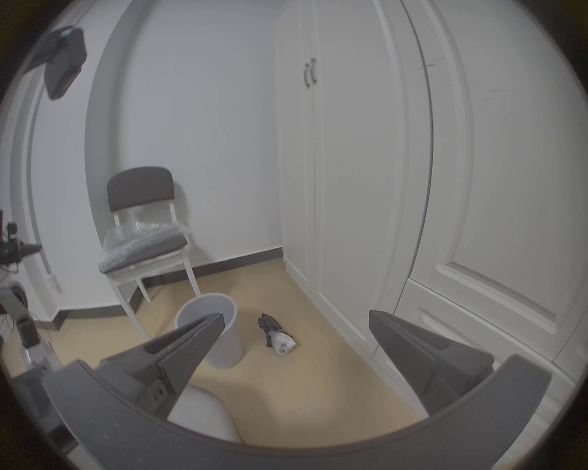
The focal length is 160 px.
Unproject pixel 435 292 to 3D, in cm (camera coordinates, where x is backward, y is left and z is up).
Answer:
(-24.6, -28.9, -11.5)

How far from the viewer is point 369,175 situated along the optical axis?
1.166ft

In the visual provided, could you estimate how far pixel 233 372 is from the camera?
468 millimetres

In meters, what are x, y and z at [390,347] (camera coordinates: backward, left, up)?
(-0.064, -0.051, -0.059)

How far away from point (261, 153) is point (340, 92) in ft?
2.481

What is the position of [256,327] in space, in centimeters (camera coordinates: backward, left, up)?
(-68.7, 18.1, -44.1)

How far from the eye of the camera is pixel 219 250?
1.092 metres

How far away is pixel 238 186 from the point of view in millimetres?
1012

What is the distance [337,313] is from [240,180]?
0.967 m

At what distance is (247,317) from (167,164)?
1014mm

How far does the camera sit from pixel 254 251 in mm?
1226

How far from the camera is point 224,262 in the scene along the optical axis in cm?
113.6

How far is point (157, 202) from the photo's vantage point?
2.621 feet

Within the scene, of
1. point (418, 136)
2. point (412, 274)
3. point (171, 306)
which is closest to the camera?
point (418, 136)

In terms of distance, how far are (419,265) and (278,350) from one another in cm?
57.5

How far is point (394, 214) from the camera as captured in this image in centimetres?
31.3

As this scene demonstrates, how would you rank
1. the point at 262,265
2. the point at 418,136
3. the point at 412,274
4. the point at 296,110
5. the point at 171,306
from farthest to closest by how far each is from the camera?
the point at 262,265 > the point at 171,306 > the point at 296,110 > the point at 412,274 > the point at 418,136

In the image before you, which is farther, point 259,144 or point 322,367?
point 259,144

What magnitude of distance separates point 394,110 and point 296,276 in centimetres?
90.4

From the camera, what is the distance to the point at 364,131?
32.9 centimetres

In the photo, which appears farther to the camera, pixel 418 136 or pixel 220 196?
pixel 220 196

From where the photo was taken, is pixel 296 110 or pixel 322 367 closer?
pixel 322 367

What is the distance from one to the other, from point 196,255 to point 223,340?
2.602ft
